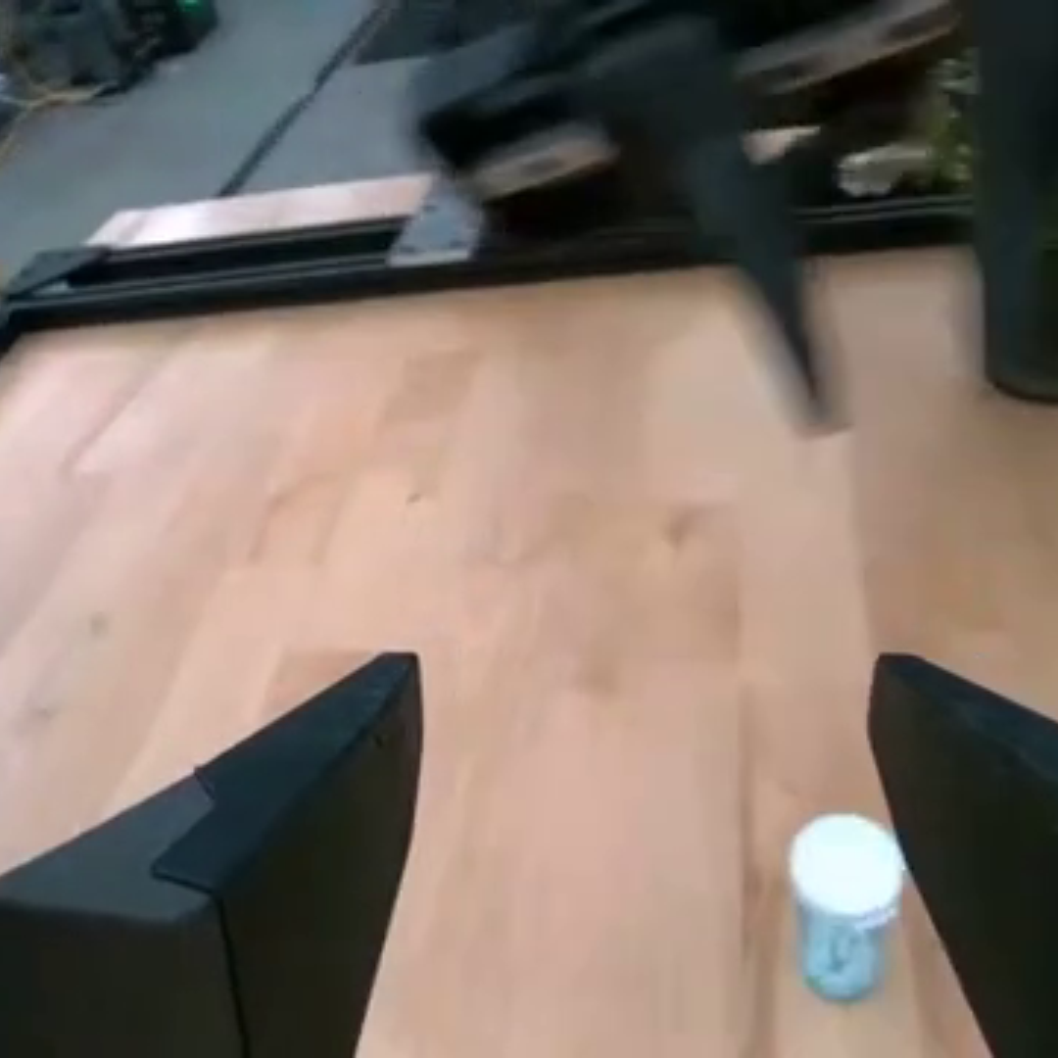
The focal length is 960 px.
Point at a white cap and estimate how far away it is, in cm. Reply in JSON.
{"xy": [847, 853], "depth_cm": 23.1}
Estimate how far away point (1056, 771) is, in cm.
7.3
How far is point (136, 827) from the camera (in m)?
0.067
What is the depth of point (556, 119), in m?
0.207
